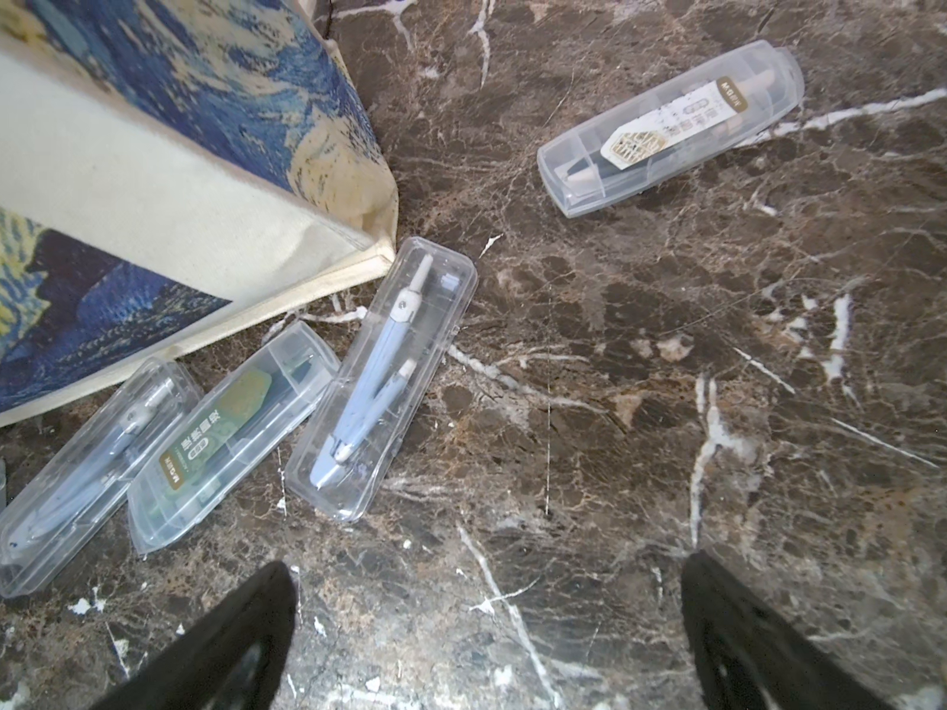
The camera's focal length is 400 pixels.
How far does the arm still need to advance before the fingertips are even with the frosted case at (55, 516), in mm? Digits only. 96
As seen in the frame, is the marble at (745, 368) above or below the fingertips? above
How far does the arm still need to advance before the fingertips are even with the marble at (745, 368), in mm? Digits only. 102
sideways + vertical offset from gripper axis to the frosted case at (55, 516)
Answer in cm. 24.3 left, 8.8 down
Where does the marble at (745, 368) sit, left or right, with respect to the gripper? right
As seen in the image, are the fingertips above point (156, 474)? no
